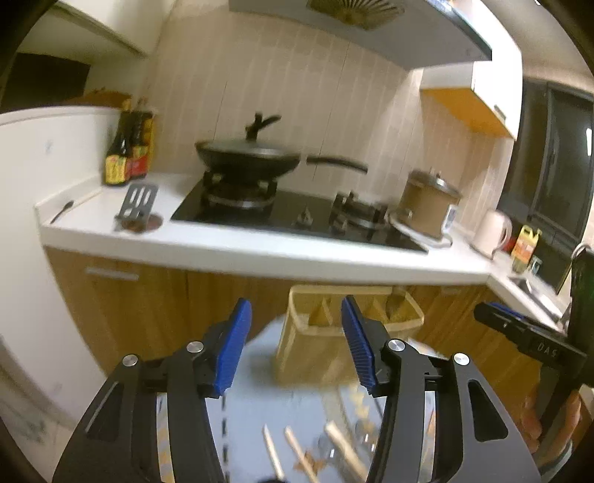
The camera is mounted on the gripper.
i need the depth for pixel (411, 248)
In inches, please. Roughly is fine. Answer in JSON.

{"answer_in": 25}

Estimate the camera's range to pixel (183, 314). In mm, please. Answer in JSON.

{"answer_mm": 449}

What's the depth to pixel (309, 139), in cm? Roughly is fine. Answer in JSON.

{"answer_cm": 88}

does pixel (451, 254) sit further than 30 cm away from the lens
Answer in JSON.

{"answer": true}

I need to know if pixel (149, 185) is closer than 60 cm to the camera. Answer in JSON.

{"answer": true}

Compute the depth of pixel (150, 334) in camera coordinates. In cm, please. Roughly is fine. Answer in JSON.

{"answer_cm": 46}

